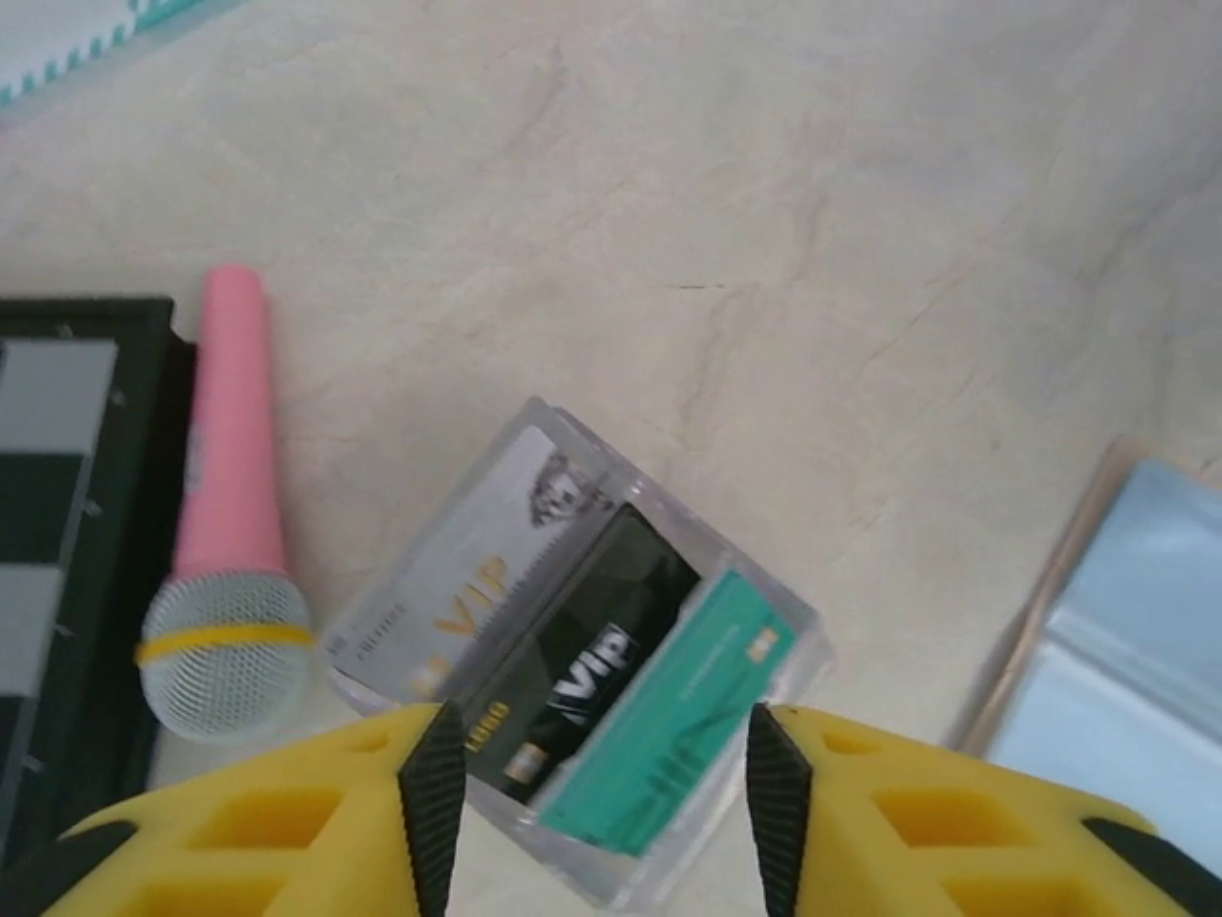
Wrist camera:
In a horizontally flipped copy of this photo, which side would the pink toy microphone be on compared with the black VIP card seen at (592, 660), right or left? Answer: right
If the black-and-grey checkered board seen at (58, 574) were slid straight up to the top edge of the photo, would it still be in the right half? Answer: no
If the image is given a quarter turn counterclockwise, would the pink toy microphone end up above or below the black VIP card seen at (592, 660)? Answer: below
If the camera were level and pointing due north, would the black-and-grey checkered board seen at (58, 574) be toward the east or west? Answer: west
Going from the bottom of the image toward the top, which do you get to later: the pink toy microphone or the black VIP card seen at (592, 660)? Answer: the pink toy microphone
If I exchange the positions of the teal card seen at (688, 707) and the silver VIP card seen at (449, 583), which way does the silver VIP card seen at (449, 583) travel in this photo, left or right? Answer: right
